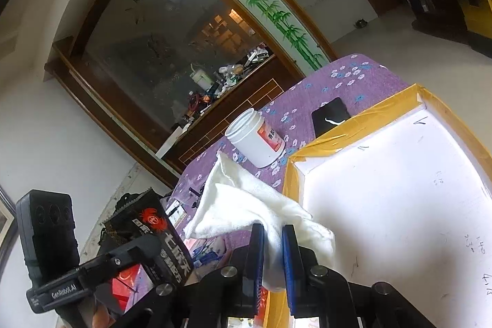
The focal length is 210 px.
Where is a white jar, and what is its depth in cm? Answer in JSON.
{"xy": [248, 132], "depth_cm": 40.4}
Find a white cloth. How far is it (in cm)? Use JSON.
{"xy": [234, 200], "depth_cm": 13.7}
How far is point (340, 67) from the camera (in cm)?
54.2
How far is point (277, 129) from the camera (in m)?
0.540
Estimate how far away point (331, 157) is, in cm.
31.1
